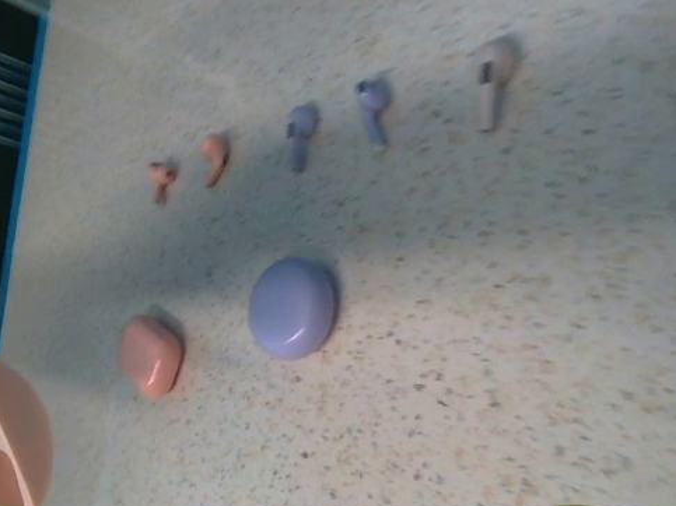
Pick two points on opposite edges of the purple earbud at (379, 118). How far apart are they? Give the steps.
Actual size ~ 2.9 cm
Opposite edges: (370, 80), (386, 145)
Apparent size = sqrt((386 - 370)**2 + (145 - 80)**2) = 67 px
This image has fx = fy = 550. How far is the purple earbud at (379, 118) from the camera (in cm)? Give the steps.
Depth = focal length * actual size / apparent size = 550 * 2.9 / 67 = 23.8 cm
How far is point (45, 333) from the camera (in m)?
0.560
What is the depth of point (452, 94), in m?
0.223
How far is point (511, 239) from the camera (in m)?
0.196
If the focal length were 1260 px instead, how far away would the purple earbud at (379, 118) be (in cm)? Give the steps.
Depth = focal length * actual size / apparent size = 1260 * 2.9 / 67 = 54.5 cm
